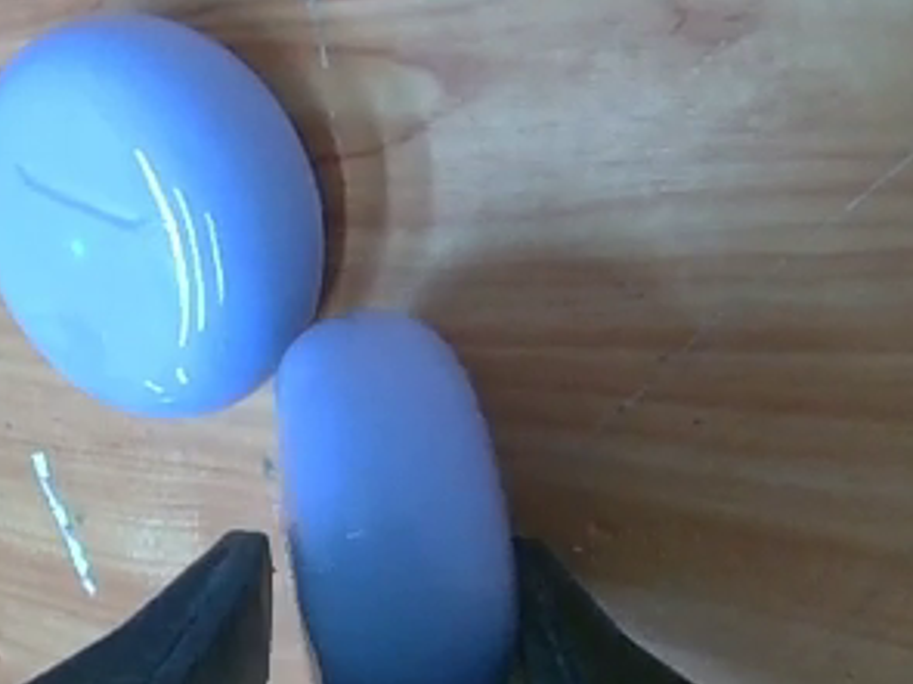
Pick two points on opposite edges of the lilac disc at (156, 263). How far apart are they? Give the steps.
Actual size: about 4.6 cm
Edge pixels: (116, 20), (182, 413)
Size in pixels = sqrt((182 - 116)^2 + (413 - 20)^2) = 399 px
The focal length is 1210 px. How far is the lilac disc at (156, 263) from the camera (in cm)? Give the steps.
Depth = focal length * actual size / size in pixels = 1210 * 4.6 / 399 = 13.9 cm
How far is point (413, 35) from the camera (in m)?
0.132
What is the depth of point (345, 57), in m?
0.138
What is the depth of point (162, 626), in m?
0.111
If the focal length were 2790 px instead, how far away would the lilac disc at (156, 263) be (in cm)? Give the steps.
Depth = focal length * actual size / size in pixels = 2790 * 4.6 / 399 = 32.2 cm
